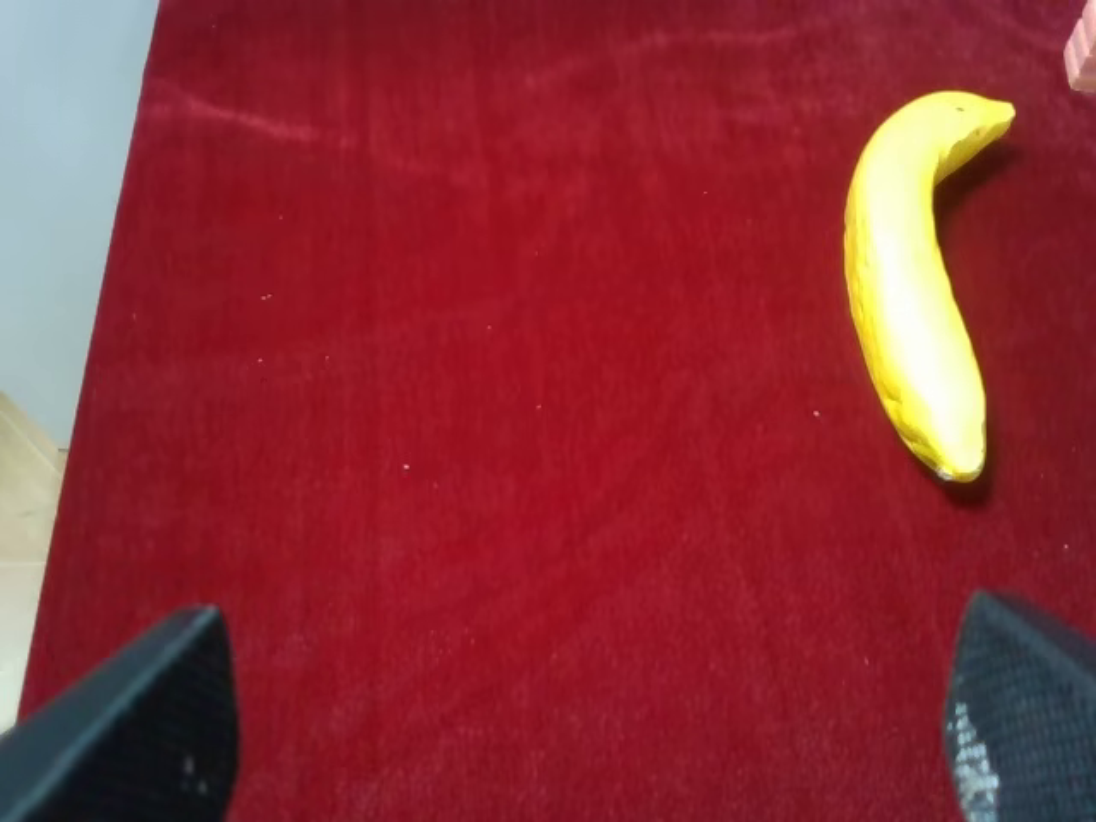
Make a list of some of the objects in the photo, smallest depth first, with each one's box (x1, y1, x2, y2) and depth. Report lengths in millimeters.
1. yellow banana: [844, 91, 1014, 481]; 381 mm
2. pink block: [1063, 0, 1096, 92]; 484 mm

